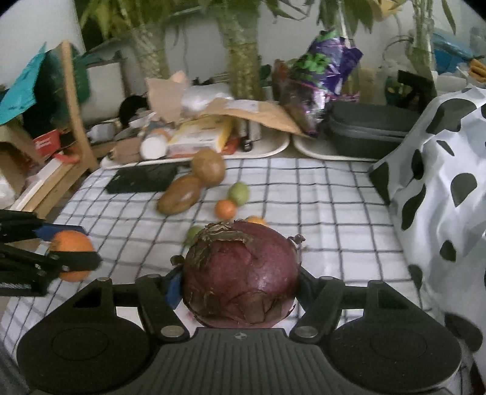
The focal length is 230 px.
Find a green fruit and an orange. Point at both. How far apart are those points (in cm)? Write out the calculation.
Green fruit: pixel (238, 194), depth ≈ 30.1 cm
Orange: pixel (225, 209), depth ≈ 28.8 cm
Gap across the image ≈ 2.7 cm
Depth gap = 30.1 − 28.8 = 1.3 cm
Straight-line distance = √(gap across the image² + depth gap²) = √(2.7² + 1.3²) = 3.0 cm
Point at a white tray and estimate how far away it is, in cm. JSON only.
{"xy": [274, 142], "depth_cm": 41.4}
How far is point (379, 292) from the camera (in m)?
0.074
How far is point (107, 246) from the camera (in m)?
0.293
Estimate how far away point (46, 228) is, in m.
0.167
